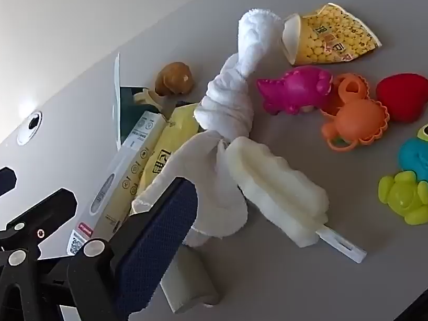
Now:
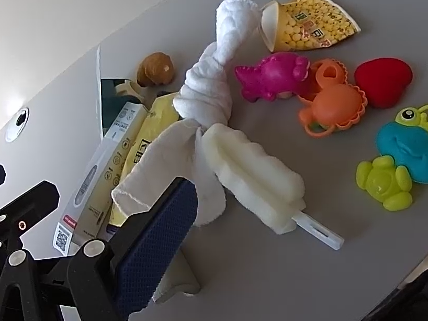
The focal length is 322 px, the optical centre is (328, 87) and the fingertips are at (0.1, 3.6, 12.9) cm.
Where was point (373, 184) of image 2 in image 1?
[395, 198]
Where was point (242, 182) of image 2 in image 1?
[266, 195]
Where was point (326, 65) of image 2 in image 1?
[349, 79]
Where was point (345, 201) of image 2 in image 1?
[367, 215]
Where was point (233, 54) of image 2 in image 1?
[256, 66]
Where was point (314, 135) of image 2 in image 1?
[337, 150]
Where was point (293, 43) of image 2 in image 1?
[314, 56]
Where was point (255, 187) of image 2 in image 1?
[280, 200]
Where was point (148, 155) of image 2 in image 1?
[169, 166]
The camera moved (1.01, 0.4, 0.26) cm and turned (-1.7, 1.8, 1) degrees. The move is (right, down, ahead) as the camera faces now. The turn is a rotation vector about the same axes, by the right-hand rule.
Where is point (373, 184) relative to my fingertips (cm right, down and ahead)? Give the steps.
Same point in image 1: (395, 198)
Lens distortion: too large to triangulate
Depth ≈ 20.8 cm
Right of the camera ≈ 3.1 cm
Down from the camera ≈ 6.5 cm
Offset = (right, down, depth) - fingertips = (3.1, 6.5, 20.8) - (0.1, 3.6, 12.9) = (3.0, 2.9, 7.9) cm
Would closing now pinch that exact spot? no
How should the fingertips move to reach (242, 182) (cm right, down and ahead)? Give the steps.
Same point in image 1: (266, 195)
Lens distortion: too large to triangulate
Depth ≈ 18.5 cm
Right of the camera ≈ -5.3 cm
Down from the camera ≈ 5.8 cm
Offset = (right, down, depth) - fingertips = (-5.3, 5.8, 18.5) - (0.1, 3.6, 12.9) = (-5.4, 2.2, 5.6) cm
Would closing now pinch that exact spot? no
